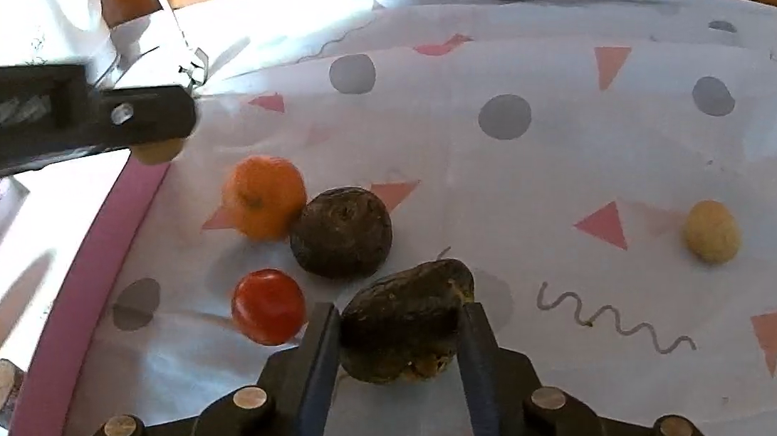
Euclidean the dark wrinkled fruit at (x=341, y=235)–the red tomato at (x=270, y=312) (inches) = 1.7
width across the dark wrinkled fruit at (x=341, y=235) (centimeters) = 4.3
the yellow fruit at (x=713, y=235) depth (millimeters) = 153
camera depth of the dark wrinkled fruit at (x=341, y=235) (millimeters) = 175
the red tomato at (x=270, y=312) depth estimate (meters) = 0.155
